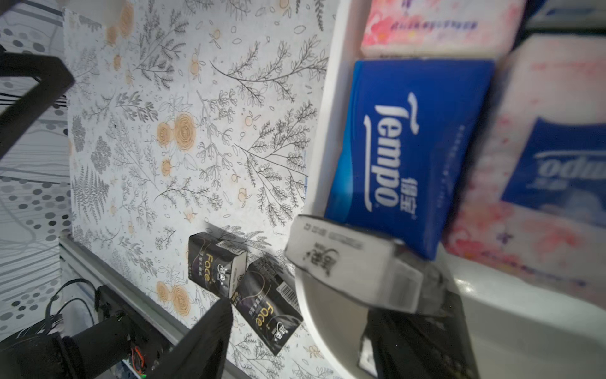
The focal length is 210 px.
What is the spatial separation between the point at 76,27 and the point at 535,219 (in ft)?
1.937

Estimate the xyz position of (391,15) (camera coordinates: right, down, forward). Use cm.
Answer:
(3.6, -6.4, 8.4)

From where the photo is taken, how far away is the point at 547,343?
0.115 metres

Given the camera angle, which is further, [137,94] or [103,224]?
[103,224]

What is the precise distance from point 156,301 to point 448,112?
0.393 metres

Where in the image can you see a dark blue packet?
(406, 148)

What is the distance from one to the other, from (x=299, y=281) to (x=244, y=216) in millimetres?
119

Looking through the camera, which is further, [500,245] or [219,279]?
[219,279]

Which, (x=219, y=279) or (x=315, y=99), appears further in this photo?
(x=219, y=279)

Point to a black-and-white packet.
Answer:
(354, 266)

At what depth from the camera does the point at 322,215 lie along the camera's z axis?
10.8 centimetres

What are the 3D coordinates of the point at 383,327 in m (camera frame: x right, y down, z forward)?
(0.031, 0.049, 0.080)

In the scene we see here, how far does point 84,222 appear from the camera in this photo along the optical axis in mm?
407

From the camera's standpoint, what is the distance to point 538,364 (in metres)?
0.115

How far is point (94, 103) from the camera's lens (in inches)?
13.50

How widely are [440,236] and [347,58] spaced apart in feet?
0.267

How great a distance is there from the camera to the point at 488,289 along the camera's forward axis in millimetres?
127

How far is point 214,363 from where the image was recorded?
81 mm

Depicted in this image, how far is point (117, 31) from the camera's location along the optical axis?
0.292 metres
